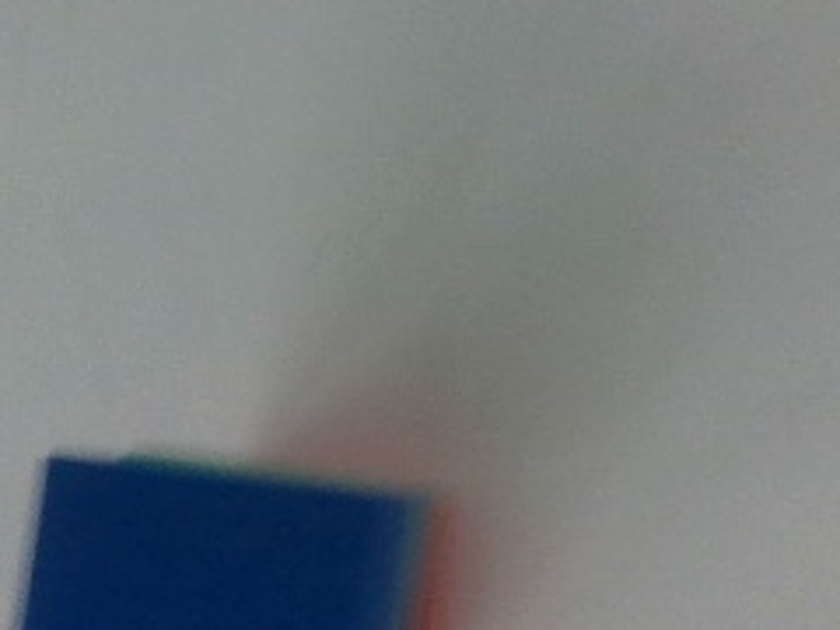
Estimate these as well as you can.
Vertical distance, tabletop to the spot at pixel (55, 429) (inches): 0.0
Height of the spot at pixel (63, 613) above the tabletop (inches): 5.7
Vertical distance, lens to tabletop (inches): 14.1
